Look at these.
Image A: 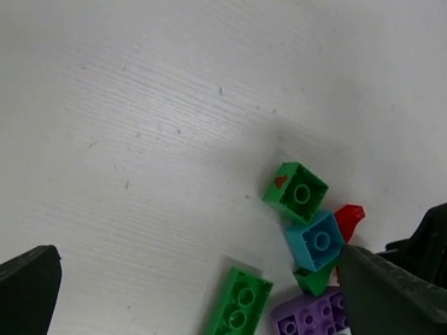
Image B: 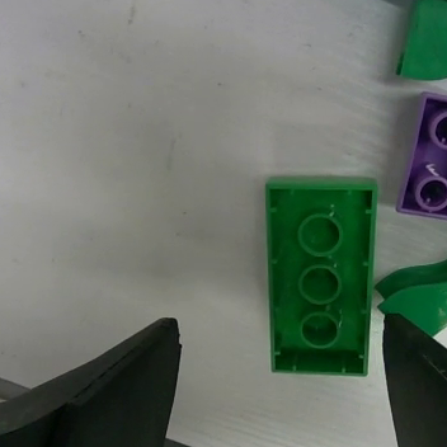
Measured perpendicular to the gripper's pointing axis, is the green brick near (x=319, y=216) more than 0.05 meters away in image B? No.
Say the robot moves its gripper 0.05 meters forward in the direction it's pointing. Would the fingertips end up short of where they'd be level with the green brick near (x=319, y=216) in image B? No.
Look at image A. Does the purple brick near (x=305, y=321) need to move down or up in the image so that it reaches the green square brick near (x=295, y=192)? Up.
